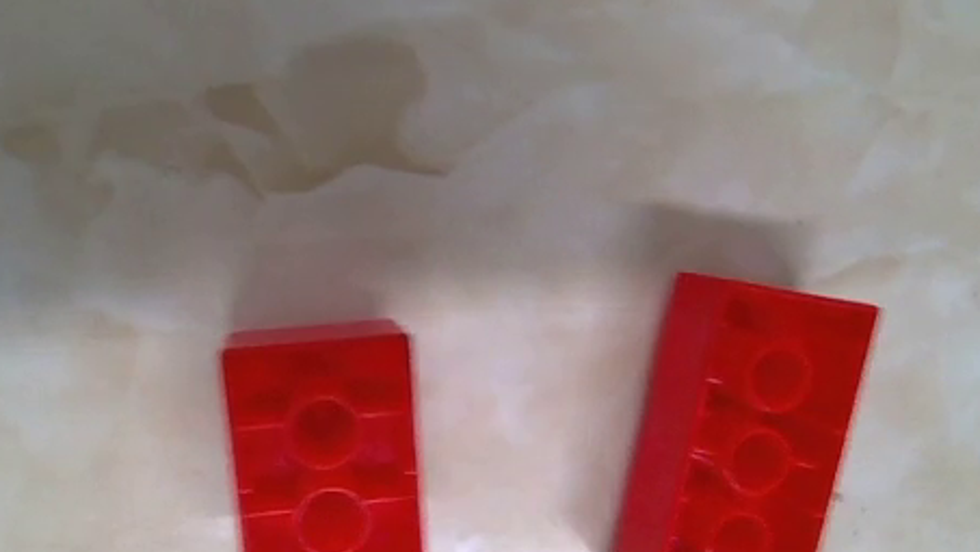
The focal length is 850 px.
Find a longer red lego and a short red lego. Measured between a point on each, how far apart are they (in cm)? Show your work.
Longer red lego: at (745, 451), depth ~ 15.6 cm
Short red lego: at (323, 468), depth ~ 14.3 cm
Gap across the image ~ 7.6 cm
Depth gap = 15.6 - 14.3 = 1.3 cm
Total distance = sqrt(gap across the image**2 + depth gap**2) = sqrt(7.6**2 + 1.3**2) = 7.7 cm
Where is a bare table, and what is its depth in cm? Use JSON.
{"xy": [377, 18], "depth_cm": 15.3}
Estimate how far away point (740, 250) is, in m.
0.171
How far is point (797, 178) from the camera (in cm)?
17.1
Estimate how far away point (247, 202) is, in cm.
15.5
